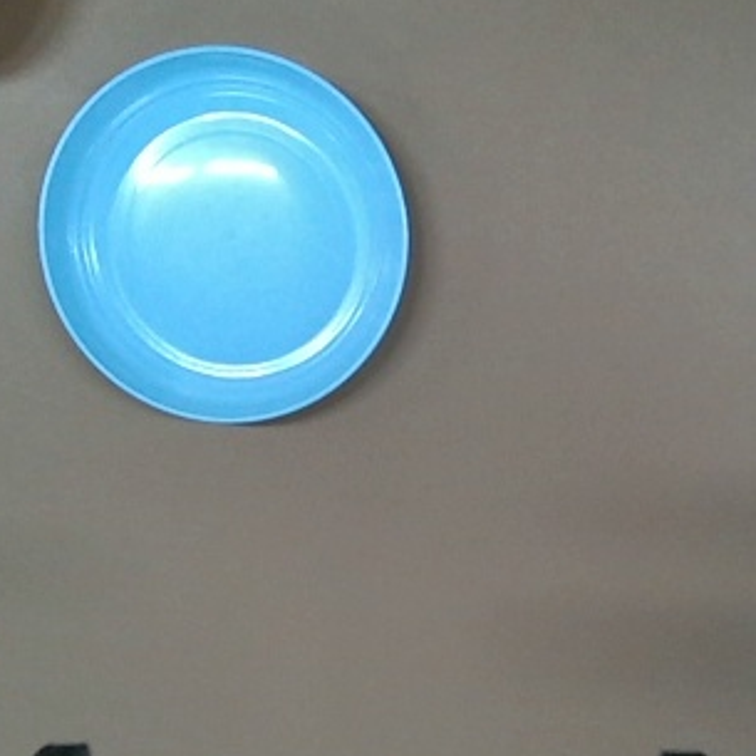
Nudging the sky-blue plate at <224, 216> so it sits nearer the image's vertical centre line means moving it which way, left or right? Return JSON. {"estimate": "right"}
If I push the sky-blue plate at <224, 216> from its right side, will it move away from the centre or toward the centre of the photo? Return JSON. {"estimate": "away from the centre"}
